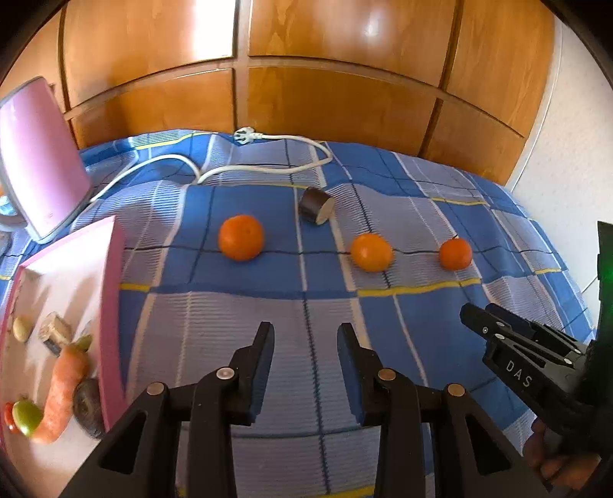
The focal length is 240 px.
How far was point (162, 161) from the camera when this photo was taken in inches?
12.20

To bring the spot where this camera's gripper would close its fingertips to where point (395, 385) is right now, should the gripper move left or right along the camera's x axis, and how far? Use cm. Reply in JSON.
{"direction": "right", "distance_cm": 3.2}

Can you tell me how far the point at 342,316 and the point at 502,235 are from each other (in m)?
0.337

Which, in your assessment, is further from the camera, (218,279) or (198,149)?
(198,149)

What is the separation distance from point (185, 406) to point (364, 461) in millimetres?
116

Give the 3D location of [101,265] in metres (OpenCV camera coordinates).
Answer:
(-0.173, -0.001, 0.145)

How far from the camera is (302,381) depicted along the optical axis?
14.4 centimetres

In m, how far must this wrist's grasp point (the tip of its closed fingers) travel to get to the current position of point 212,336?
0.073

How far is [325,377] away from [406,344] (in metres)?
0.071

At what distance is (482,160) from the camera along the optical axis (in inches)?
17.41

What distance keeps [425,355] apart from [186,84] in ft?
1.630

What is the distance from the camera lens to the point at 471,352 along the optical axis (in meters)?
0.161

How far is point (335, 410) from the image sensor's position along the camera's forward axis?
0.432 feet

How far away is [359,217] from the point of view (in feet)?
0.849

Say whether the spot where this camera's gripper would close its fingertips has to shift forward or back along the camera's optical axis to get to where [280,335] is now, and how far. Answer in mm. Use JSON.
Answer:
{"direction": "forward", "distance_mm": 34}

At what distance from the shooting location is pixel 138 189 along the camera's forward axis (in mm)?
232

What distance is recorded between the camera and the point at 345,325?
11.3 centimetres

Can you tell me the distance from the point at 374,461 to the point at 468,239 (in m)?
0.291

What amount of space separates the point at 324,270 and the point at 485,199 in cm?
40.8

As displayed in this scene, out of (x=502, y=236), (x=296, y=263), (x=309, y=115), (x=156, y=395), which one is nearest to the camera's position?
(x=156, y=395)

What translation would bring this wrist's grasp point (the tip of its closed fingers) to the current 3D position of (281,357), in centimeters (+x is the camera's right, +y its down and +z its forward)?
(-1.6, 2.8, 2.3)

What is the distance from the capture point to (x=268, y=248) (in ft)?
0.718

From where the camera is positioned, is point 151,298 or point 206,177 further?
point 206,177

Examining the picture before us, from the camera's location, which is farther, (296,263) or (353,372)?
(296,263)

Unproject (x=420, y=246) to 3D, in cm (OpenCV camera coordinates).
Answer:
(13.1, -2.3, 24.3)

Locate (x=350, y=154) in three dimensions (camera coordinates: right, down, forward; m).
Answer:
(0.077, -0.186, 0.355)

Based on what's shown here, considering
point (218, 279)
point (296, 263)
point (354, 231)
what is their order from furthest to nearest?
point (354, 231) → point (296, 263) → point (218, 279)
